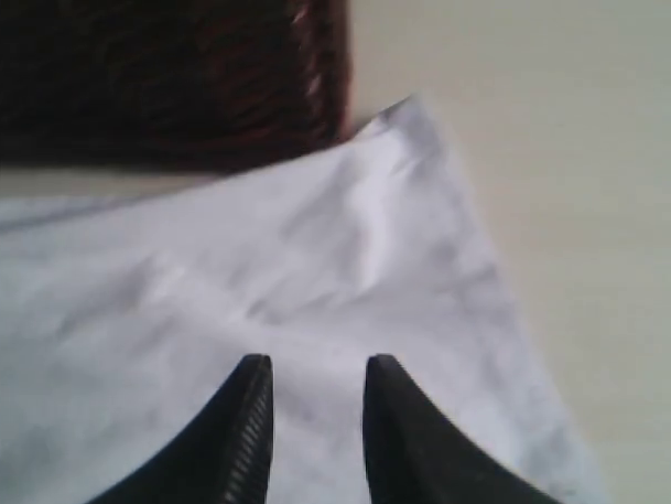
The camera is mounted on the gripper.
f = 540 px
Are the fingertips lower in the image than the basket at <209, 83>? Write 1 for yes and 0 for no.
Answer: 1.
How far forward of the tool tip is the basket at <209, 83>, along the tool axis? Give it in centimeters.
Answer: 15.0 centimeters.
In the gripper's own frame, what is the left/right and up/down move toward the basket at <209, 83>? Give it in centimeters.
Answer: Left by 4.5 centimeters, up by 5.4 centimeters.
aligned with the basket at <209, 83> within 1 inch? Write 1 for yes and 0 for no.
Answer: 0
